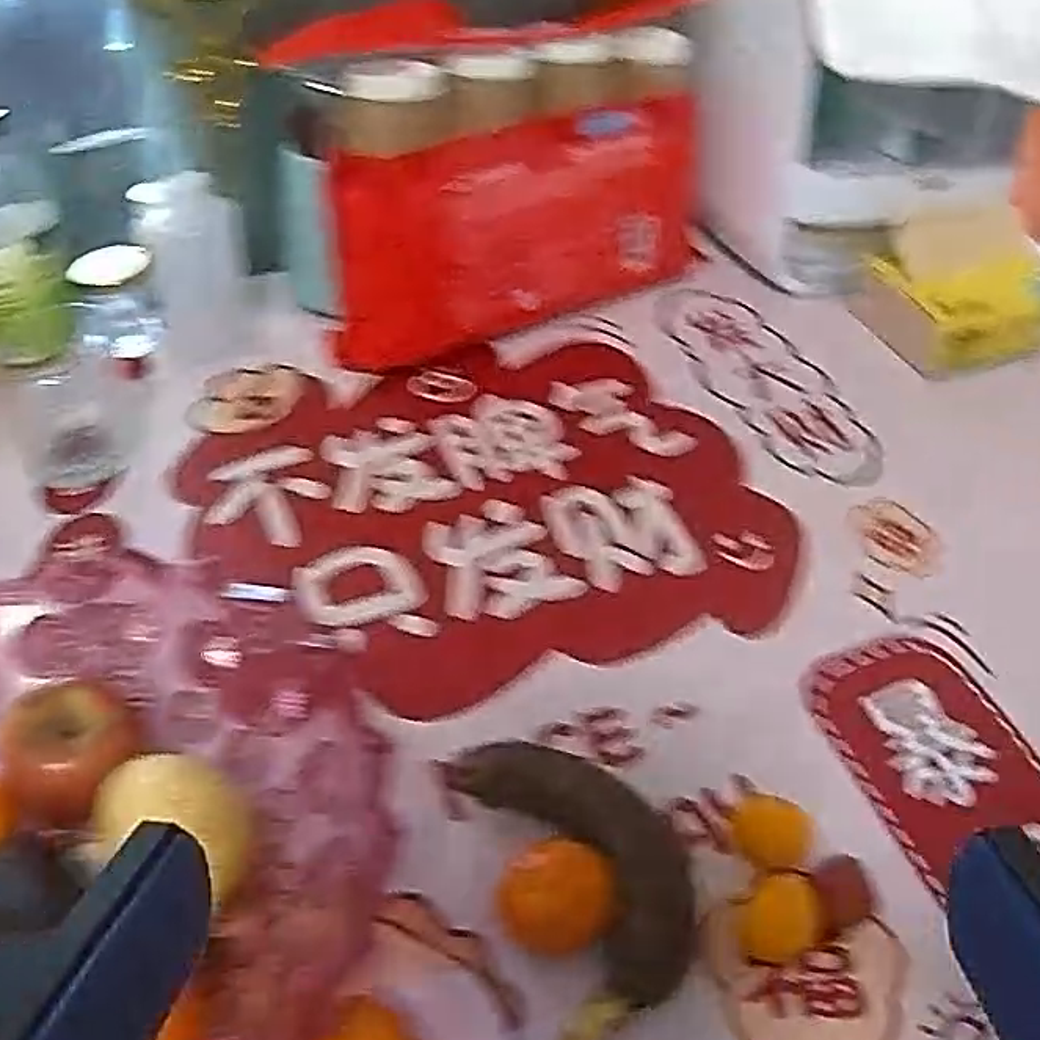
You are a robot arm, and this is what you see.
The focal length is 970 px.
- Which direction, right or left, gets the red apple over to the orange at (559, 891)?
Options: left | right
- right
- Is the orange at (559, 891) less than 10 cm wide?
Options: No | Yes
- Yes
